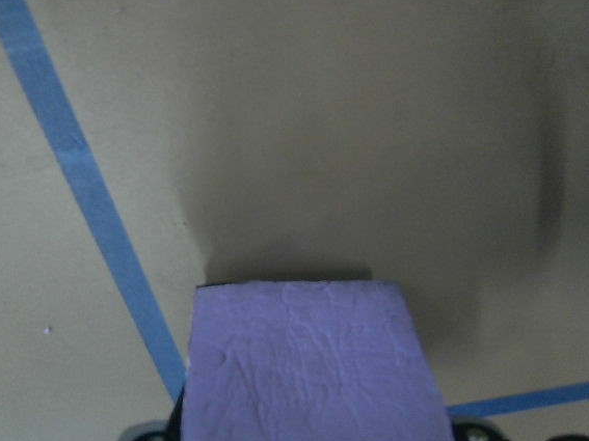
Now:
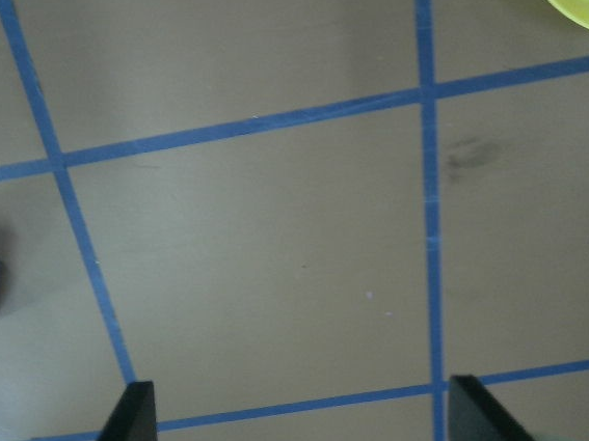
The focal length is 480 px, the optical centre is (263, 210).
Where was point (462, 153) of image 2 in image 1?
out of view
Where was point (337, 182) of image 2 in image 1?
out of view
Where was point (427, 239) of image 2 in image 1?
[64, 152]
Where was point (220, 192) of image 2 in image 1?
out of view
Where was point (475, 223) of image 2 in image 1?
[174, 104]
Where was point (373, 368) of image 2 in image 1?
[64, 424]
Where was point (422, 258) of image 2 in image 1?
[71, 202]
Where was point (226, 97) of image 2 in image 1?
out of view
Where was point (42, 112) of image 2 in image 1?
out of view
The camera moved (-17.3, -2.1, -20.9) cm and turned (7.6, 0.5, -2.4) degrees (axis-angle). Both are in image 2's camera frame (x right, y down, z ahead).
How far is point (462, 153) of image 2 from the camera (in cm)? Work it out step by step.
Same point in image 1: out of view, so can't triangulate
Estimated depth: about 31.9 cm
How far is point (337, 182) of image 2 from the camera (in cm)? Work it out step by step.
Same point in image 1: out of view, so can't triangulate
Estimated depth: about 32.6 cm
